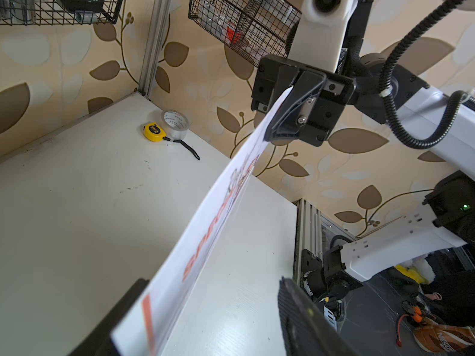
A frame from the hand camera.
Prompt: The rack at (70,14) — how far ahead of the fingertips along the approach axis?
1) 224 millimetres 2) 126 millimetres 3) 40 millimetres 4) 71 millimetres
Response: 1

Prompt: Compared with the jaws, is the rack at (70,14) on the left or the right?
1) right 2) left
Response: 2

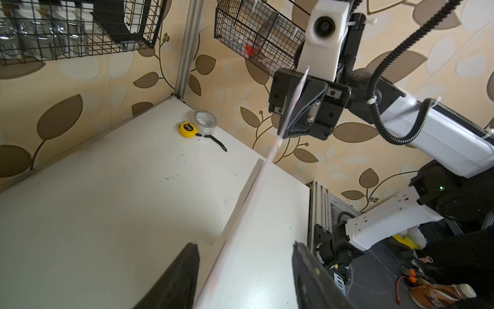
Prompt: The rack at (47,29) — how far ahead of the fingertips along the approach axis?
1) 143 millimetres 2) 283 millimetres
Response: 1

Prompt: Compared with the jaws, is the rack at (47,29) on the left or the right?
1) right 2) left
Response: 2

